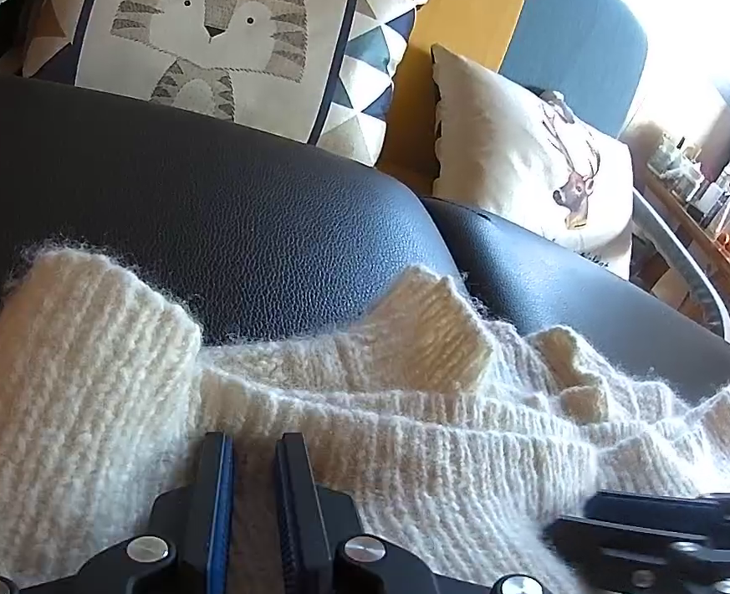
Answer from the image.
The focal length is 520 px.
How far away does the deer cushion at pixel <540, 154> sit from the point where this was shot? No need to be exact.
around 76 centimetres
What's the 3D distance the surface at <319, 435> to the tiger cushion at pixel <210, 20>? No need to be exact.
around 59 centimetres
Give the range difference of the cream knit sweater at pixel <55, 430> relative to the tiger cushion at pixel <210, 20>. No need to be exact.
around -47 centimetres
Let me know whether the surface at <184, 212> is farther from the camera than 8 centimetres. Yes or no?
yes
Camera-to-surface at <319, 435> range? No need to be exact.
around 12 centimetres
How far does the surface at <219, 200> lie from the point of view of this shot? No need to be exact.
around 22 centimetres
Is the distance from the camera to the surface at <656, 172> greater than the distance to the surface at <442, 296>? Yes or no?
yes
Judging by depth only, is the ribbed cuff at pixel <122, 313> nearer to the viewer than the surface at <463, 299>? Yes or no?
yes
